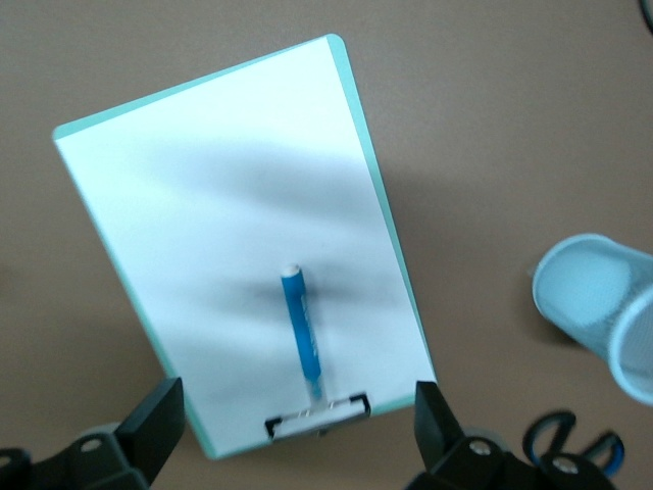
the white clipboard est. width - 0.222 metres
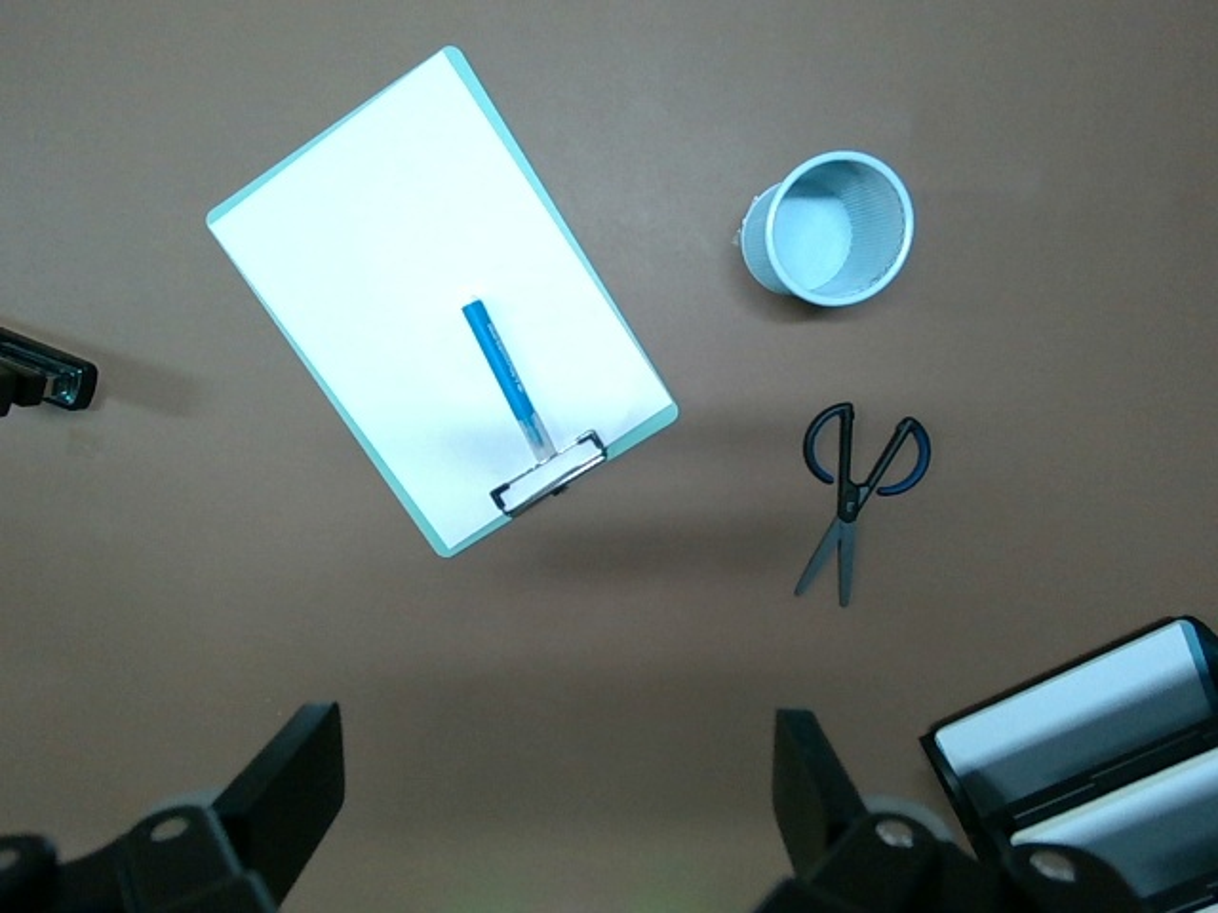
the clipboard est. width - 0.221 metres
